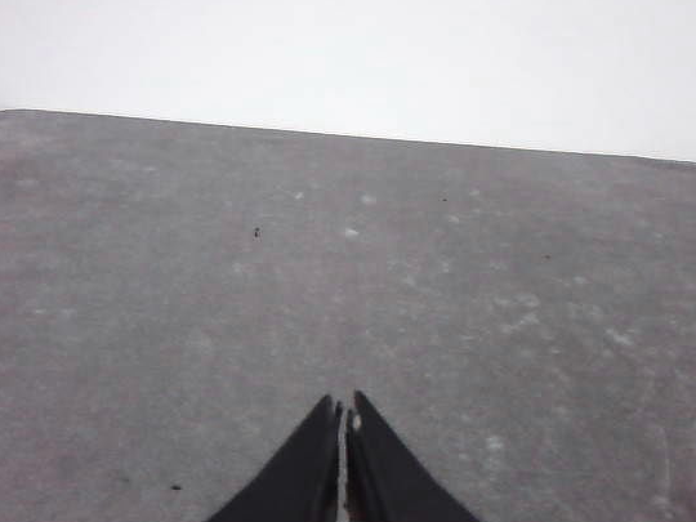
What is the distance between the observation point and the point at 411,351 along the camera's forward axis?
0.353m

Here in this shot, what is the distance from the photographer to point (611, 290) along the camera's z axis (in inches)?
17.35

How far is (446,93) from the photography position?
0.681 m

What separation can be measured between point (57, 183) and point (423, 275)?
1.095ft

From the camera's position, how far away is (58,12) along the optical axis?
0.636m

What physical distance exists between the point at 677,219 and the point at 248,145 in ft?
1.478

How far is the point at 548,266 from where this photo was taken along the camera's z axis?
0.467 meters

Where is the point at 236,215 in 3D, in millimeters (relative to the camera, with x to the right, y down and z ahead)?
(-95, -38, 497)

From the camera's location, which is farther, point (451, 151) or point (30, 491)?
point (451, 151)

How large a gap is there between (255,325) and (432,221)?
221 mm

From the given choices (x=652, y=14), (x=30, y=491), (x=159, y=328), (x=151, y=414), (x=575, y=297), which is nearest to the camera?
(x=30, y=491)

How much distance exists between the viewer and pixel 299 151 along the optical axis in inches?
26.05

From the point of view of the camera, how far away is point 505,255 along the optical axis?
1.556 ft

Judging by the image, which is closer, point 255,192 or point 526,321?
point 526,321

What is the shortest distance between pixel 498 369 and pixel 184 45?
50.9 centimetres

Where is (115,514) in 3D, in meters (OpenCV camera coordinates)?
(-0.095, 0.104, 0.237)

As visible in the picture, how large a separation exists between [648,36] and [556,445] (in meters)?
0.541

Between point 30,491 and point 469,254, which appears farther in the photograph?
point 469,254

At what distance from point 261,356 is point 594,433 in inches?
7.23

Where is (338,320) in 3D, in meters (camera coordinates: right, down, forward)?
(-0.006, 0.038, 0.374)

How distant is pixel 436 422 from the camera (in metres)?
0.301

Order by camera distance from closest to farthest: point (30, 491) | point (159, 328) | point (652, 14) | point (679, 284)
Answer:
point (30, 491)
point (159, 328)
point (679, 284)
point (652, 14)

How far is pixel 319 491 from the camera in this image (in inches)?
3.40
